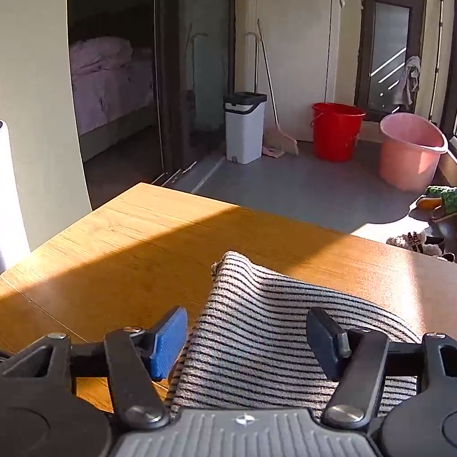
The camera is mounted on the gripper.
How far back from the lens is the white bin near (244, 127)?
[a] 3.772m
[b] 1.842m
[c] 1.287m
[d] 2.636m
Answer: b
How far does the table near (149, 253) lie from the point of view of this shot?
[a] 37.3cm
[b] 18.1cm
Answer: a
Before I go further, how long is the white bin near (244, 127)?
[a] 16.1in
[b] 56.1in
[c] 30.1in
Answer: a
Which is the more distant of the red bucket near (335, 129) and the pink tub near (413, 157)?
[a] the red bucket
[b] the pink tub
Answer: a
